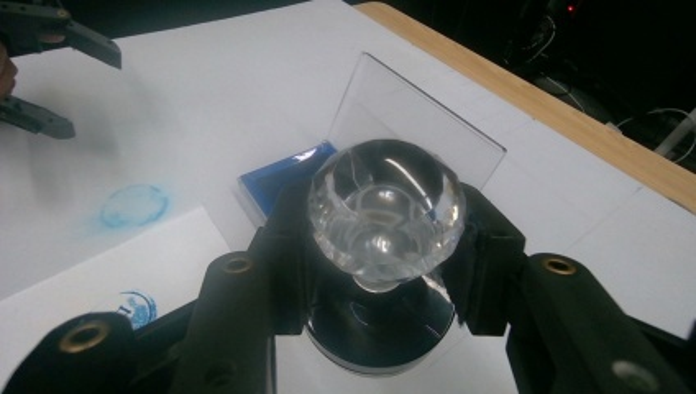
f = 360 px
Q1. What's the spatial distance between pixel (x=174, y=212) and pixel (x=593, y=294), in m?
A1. 0.277

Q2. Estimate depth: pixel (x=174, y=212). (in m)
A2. 0.275

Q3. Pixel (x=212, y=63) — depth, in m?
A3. 0.427

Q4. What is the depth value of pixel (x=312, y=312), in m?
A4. 0.091

